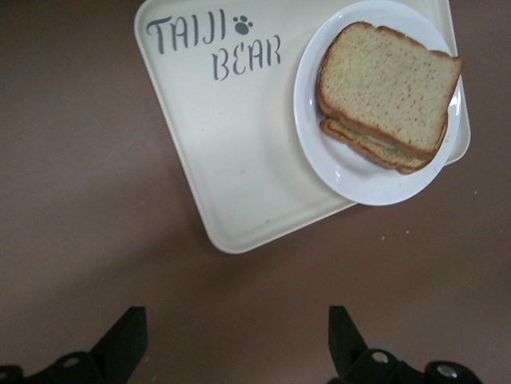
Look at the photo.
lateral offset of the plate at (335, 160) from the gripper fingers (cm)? Something like 9.8 centimeters to the right.
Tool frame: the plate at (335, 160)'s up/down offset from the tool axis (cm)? It's 8.5 centimeters up.
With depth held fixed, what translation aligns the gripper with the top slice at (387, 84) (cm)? Approximately 14.2 centimeters to the right and 16.2 centimeters up.
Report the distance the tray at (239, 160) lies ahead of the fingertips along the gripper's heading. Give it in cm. 17.9 centimeters.
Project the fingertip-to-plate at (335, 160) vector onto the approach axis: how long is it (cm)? Something like 19.4 centimeters.
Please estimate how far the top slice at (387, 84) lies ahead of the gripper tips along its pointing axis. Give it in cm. 16.4 centimeters forward.
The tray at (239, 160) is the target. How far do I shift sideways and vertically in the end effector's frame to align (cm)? The alignment correction needed for the tray at (239, 160) in the gripper's own frame is 1.0 centimeters to the left and 8.5 centimeters up.
